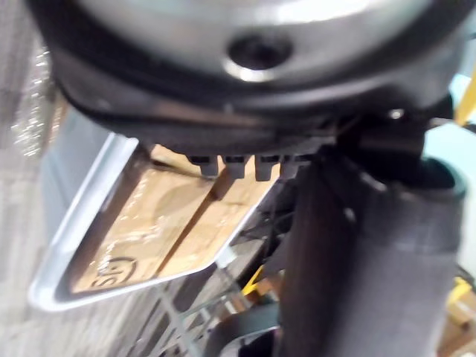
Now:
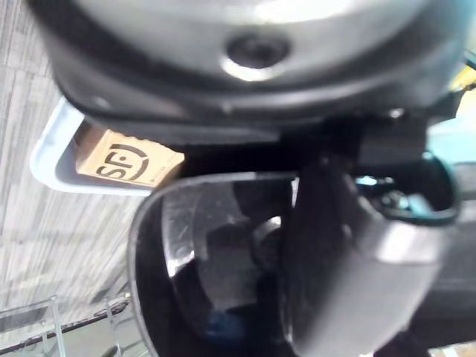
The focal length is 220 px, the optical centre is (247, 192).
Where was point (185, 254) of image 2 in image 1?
out of view
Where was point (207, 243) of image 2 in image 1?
out of view
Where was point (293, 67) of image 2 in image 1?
moved
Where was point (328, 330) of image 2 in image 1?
out of view
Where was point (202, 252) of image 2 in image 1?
out of view
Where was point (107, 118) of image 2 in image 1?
on the gripper
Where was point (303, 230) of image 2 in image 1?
on the gripper
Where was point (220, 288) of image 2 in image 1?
out of view
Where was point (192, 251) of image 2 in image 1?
out of view
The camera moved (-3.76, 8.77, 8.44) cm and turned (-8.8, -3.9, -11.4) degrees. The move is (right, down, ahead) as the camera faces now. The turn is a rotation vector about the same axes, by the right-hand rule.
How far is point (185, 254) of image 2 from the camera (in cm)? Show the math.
Match in image 1: out of view, so can't triangulate
Depth by eye ≈ 11.9 cm
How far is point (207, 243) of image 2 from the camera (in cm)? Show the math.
Match in image 1: out of view, so can't triangulate
Depth by eye ≈ 11.8 cm
